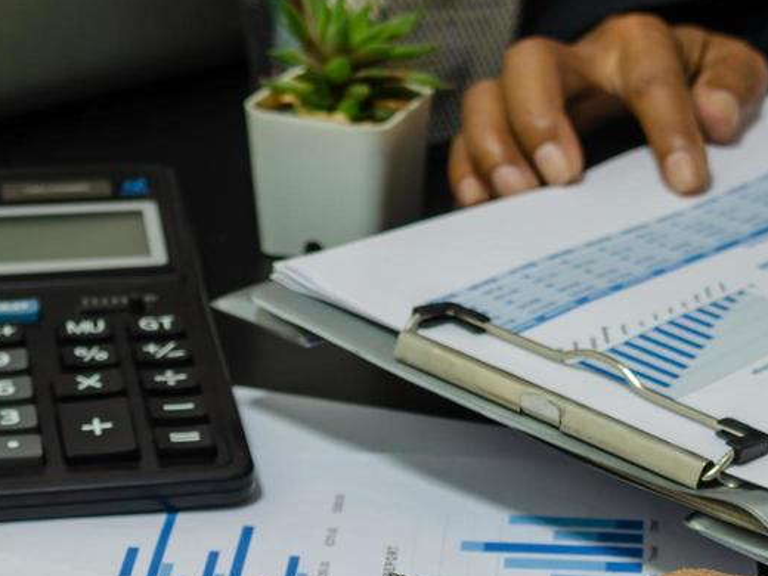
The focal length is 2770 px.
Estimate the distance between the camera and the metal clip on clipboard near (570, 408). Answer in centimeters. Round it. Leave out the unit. 73
